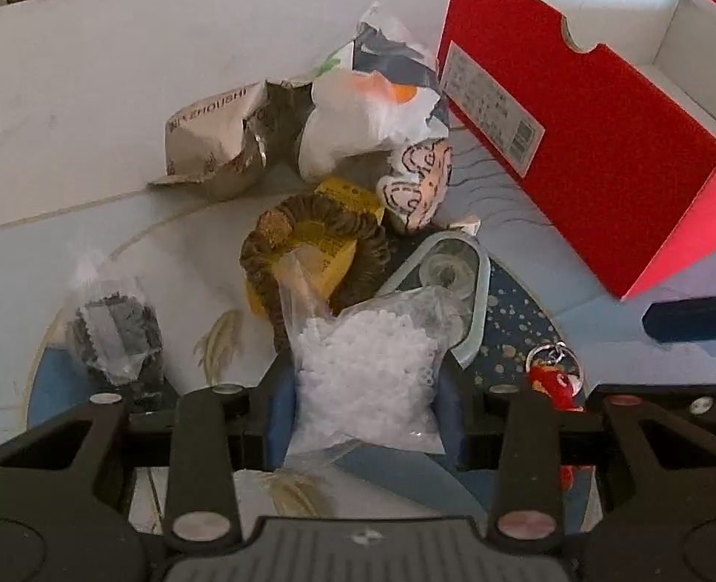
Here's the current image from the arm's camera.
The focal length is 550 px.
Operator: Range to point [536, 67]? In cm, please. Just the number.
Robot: 27.9
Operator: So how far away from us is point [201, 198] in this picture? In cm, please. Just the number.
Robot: 28.9
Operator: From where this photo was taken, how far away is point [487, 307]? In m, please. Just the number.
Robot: 0.267
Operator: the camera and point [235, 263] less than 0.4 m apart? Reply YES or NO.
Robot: YES.
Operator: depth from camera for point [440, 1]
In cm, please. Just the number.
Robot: 48.7
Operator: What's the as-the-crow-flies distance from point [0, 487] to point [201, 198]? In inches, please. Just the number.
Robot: 9.5
